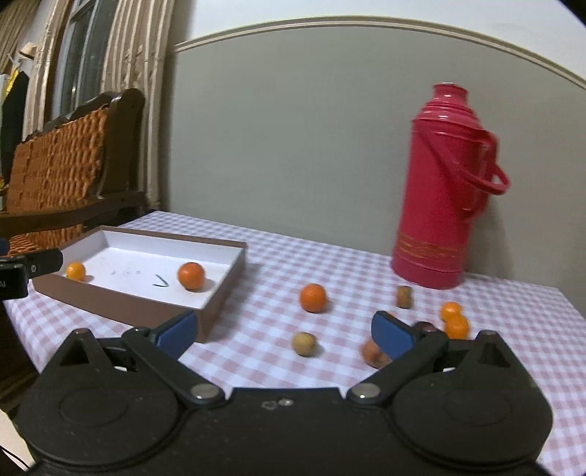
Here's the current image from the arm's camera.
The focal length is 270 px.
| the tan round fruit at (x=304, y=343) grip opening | 0.027 m. |
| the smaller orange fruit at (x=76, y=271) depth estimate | 0.334 m. |
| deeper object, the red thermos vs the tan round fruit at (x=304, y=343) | The red thermos. |
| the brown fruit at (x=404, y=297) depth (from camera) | 0.368 m. |
